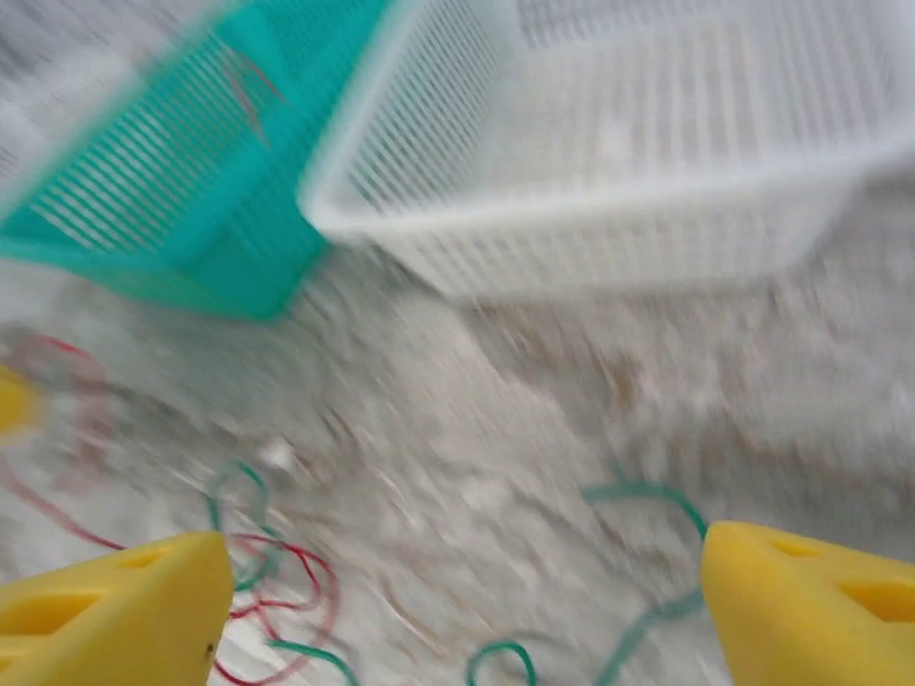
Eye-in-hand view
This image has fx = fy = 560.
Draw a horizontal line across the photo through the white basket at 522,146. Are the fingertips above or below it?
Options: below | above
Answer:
below
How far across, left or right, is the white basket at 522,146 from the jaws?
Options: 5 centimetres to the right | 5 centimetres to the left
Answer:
5 centimetres to the right
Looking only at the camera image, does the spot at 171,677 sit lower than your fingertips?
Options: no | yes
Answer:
yes
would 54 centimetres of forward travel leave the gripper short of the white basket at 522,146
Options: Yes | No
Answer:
No
